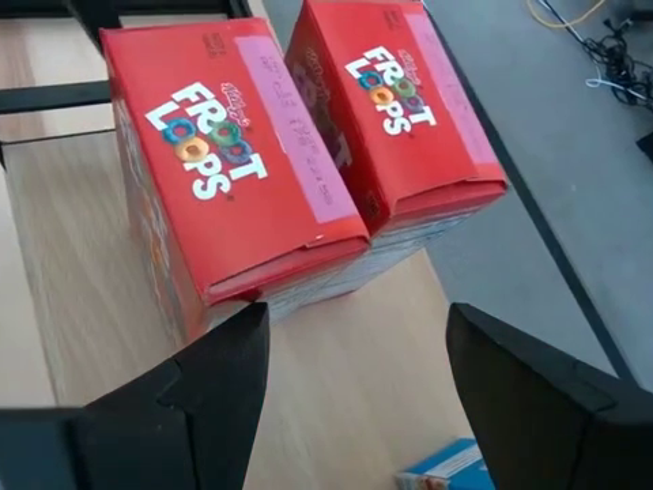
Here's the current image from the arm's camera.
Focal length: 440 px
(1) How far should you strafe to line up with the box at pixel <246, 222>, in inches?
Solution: left: 1
